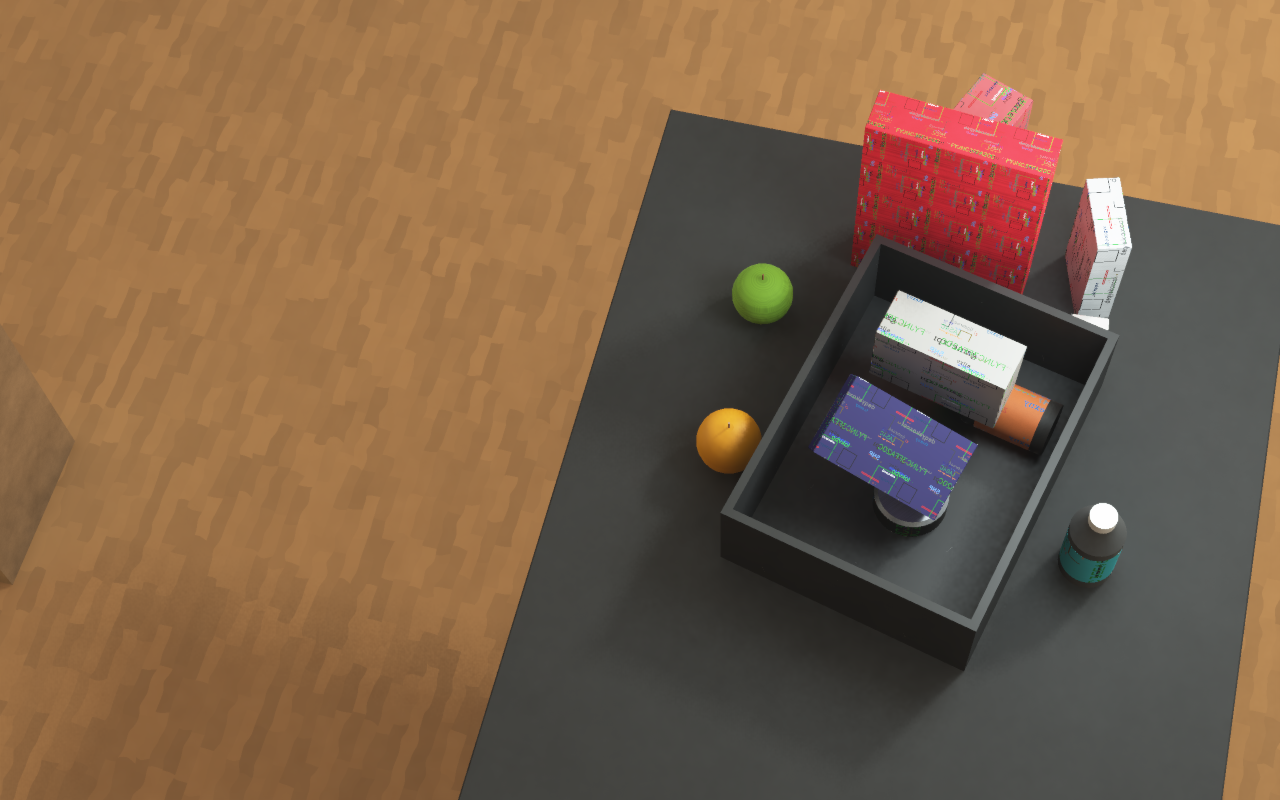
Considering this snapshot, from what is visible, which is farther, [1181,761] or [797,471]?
[797,471]

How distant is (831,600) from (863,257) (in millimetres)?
401

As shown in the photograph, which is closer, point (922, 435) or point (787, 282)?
point (922, 435)

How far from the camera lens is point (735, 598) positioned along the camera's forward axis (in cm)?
225.4

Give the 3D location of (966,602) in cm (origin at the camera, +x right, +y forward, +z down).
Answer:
(36.4, 223.8, 22.6)

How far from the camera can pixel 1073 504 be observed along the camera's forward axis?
229.2cm

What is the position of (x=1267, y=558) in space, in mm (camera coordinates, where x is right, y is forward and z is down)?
(966, 3088, 244)

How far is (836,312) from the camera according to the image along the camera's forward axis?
2.28 m

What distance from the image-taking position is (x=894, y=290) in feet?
7.86

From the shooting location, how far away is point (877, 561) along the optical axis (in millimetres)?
2265

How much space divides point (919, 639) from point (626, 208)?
1414 mm

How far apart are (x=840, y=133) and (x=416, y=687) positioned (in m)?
1.22

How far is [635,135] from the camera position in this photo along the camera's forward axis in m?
3.50

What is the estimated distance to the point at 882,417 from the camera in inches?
86.07

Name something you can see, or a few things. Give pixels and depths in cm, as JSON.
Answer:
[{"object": "box", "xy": [892, 446], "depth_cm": 218.8}]

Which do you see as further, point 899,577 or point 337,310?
point 337,310

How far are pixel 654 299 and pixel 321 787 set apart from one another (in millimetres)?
1005

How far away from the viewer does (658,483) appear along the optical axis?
232.4 centimetres
